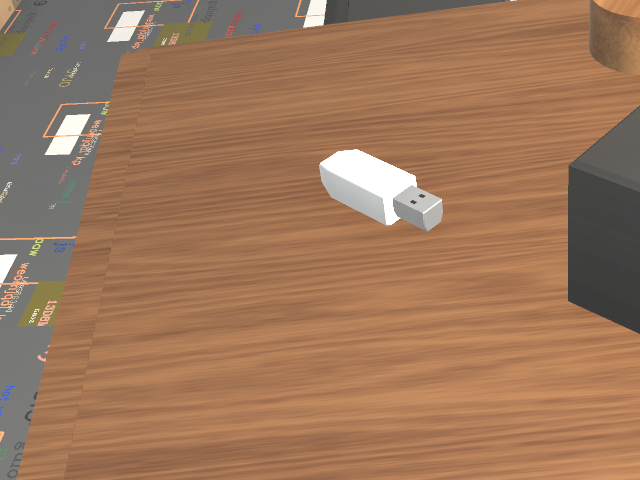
From the camera's viewpoint, the closer of the plug at (379, 190) and the point at (361, 429) is the point at (361, 429).
The distance separating the point at (361, 429) and the plug at (379, 190) is roughly 3.2 inches.
From the look of it, the point at (218, 327) is 11.7 inches from the camera.
Along the camera's viewing axis, the point at (594, 479) is 9.6 inches out.
Checking the point at (396, 12) against the point at (502, 343), the farther from the camera turns out to be the point at (396, 12).
